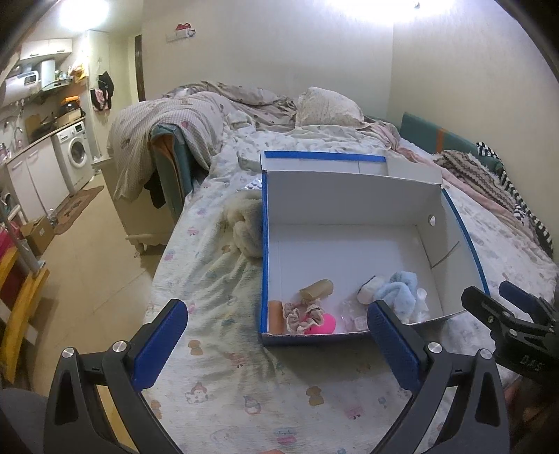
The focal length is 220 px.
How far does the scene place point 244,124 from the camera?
103.9cm

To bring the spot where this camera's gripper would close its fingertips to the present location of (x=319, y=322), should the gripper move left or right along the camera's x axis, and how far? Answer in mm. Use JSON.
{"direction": "right", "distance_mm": 53}

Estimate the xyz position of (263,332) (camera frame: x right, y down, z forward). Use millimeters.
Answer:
(-13, 88, 185)

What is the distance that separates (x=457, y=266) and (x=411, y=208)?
0.150 meters

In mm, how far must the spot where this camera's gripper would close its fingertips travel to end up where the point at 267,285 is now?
87

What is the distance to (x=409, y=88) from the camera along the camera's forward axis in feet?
4.006

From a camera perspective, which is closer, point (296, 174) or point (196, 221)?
point (296, 174)

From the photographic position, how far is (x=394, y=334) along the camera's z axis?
0.076m

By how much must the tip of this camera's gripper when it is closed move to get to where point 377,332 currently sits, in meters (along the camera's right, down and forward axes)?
(0.051, 0.013, -0.038)

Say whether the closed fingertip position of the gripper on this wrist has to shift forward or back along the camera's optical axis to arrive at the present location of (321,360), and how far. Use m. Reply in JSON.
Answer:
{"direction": "forward", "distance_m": 0.124}

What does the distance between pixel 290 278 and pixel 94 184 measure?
270.2 cm

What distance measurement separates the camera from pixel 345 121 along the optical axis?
1.066 metres

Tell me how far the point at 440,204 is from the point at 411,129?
4.531 ft

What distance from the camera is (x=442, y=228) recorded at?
31.9 centimetres

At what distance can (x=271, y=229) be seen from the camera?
397 millimetres

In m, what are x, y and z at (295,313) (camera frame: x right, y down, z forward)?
(0.025, 0.103, 0.280)

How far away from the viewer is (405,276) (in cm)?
28.2

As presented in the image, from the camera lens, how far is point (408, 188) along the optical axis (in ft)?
1.066

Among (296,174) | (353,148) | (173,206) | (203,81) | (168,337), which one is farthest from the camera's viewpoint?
(203,81)

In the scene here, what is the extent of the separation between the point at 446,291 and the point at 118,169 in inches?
38.92

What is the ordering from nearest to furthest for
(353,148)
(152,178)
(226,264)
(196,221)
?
(226,264)
(196,221)
(152,178)
(353,148)

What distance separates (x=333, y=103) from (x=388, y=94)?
0.960 m

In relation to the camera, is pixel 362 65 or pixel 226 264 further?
pixel 362 65

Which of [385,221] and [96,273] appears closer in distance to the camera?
[385,221]

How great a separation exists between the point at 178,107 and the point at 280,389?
29.39 inches

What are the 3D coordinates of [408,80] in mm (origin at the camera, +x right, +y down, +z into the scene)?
(1103, -1319, 1187)

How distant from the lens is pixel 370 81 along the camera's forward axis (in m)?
1.391
